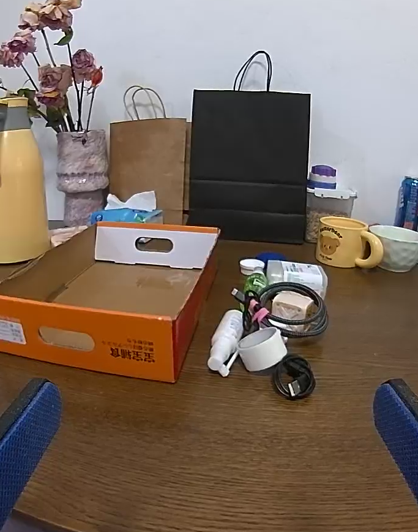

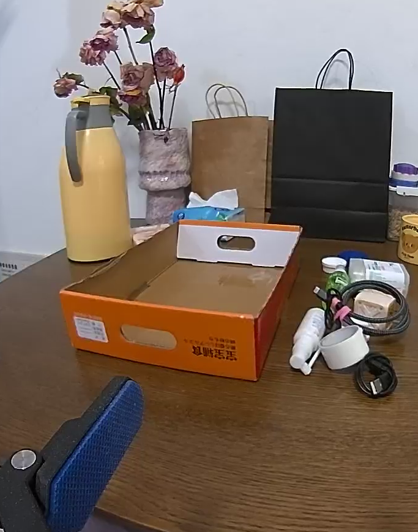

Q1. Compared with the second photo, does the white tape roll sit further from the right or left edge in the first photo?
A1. right

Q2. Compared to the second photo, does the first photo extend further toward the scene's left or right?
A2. right

